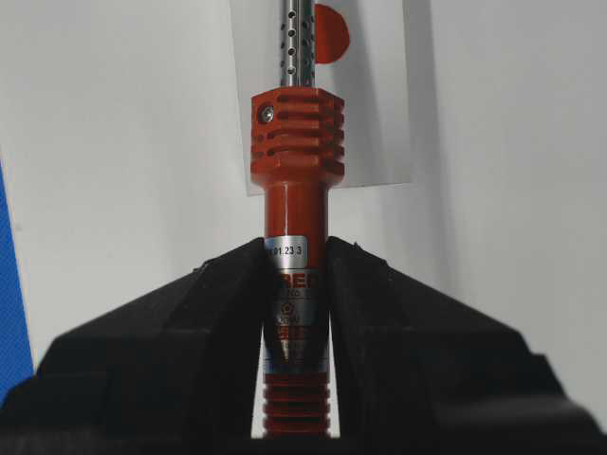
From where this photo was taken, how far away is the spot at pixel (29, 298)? 0.218 metres
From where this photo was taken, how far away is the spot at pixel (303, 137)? 0.150 metres
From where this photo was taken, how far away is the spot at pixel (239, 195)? 0.213 metres
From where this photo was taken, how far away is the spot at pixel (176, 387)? 0.071 metres
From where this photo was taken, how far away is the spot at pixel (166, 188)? 0.213 metres
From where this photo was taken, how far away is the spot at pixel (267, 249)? 0.153 metres
